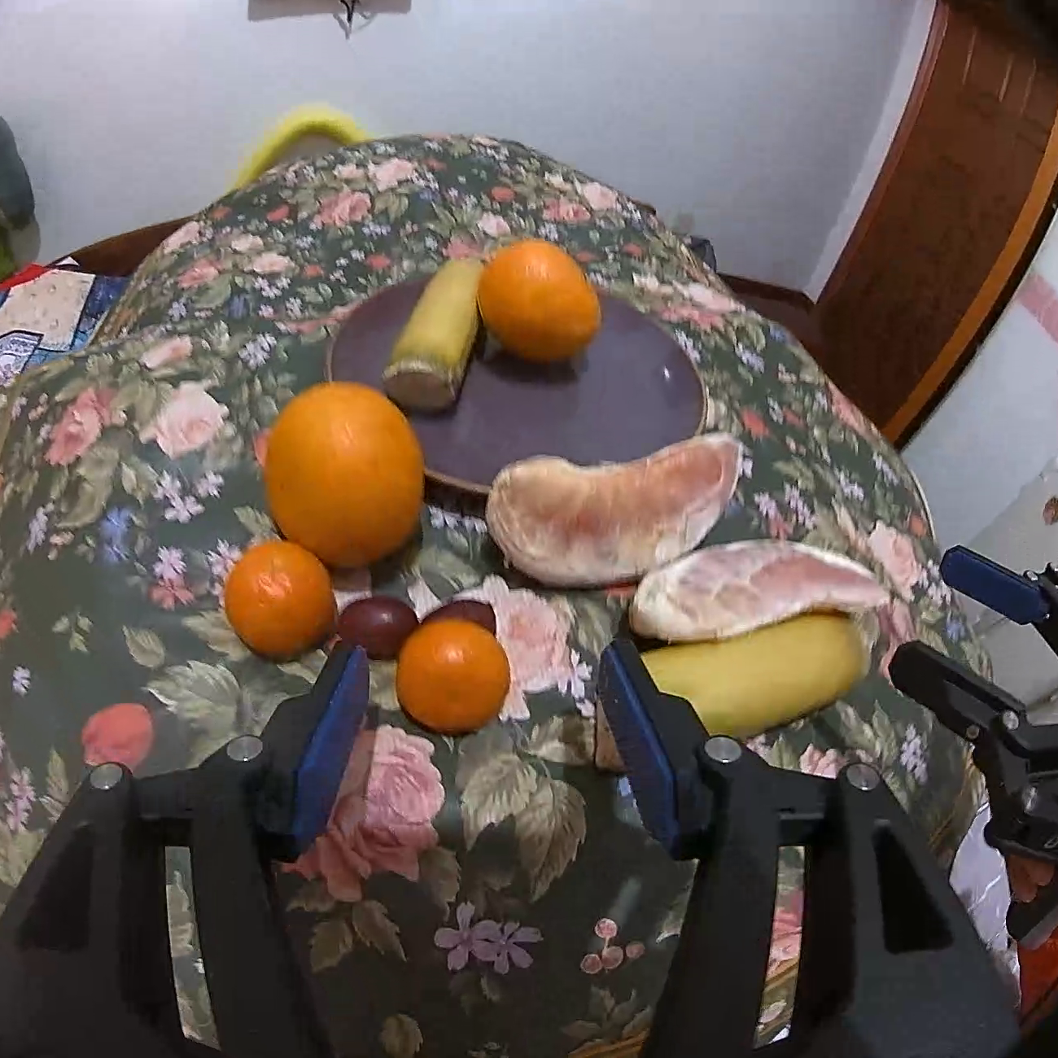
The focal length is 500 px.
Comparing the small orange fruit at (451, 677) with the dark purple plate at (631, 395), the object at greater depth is the dark purple plate.
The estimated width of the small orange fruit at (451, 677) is 3 cm.
